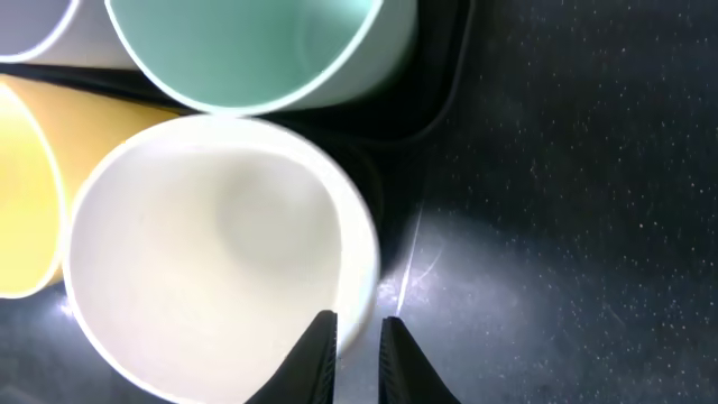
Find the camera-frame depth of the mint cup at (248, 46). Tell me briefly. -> Somewhere near 127 mm.
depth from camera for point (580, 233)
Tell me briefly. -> Around 143 mm.
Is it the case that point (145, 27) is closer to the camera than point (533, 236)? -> Yes
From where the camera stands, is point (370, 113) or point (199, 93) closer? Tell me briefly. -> Closer: point (199, 93)
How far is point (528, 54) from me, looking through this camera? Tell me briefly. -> About 136 mm from the camera.
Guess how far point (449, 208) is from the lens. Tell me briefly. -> Somewhere near 156 mm.
